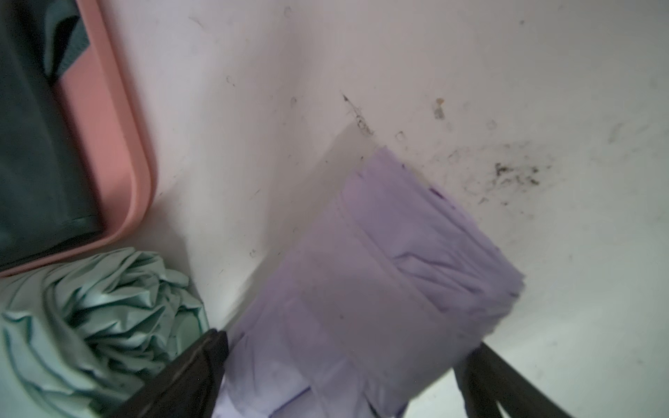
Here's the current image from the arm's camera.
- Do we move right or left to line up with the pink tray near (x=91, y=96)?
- Left
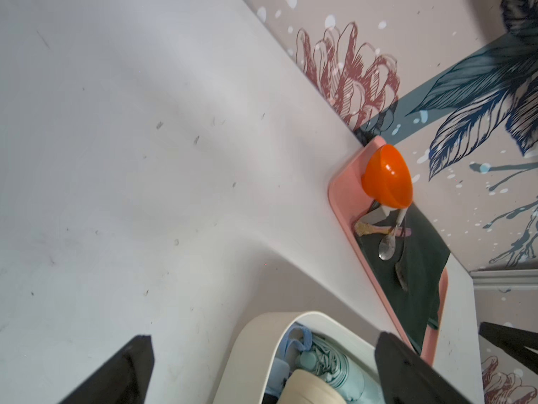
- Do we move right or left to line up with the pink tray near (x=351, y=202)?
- Right
